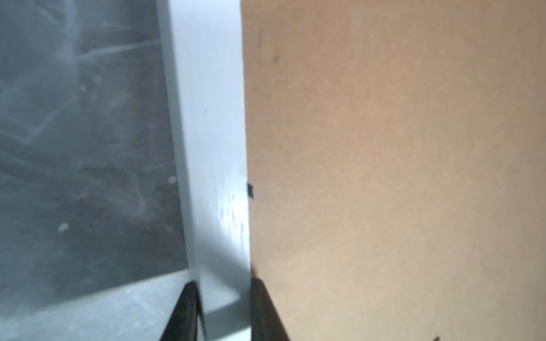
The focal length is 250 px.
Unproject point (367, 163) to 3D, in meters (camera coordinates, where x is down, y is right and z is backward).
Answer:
(-0.003, 0.035, -0.104)

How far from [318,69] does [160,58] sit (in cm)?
5.0

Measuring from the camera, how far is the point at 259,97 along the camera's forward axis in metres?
0.08

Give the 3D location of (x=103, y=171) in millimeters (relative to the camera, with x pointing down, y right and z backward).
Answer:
(1, -57, -76)

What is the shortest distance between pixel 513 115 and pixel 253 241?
13.1cm

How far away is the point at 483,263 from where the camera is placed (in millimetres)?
174

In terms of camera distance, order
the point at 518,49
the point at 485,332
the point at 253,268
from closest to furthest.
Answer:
the point at 253,268 → the point at 518,49 → the point at 485,332

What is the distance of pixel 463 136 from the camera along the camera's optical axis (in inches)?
4.90

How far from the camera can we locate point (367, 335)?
0.477 ft

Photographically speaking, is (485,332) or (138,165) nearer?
(138,165)

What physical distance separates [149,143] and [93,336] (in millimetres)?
78

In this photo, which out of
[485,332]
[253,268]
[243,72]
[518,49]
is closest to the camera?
[243,72]

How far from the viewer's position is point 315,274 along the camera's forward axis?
114 mm

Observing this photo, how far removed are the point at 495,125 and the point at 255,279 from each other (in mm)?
125

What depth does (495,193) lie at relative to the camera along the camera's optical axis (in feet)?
0.50

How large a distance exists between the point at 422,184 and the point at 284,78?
0.267 ft

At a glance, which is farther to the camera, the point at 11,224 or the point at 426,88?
the point at 426,88

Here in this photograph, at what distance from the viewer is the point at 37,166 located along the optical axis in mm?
66

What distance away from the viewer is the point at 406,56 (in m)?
0.10

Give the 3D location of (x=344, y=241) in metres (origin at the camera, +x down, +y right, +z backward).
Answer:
(0.027, 0.028, -0.114)

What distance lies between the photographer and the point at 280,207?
9.5 cm

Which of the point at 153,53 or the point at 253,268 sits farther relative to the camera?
the point at 253,268

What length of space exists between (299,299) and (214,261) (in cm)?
5.4
